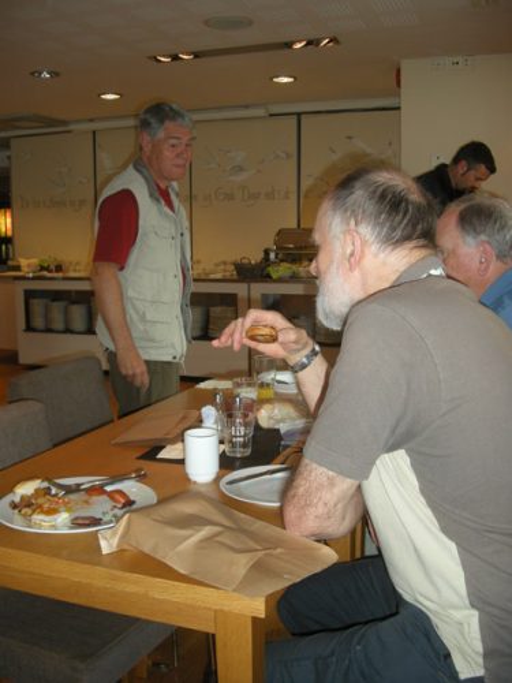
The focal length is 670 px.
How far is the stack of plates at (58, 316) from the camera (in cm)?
638.3
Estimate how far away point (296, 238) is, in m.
5.969
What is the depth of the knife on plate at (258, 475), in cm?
140.5
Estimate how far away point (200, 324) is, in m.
5.879
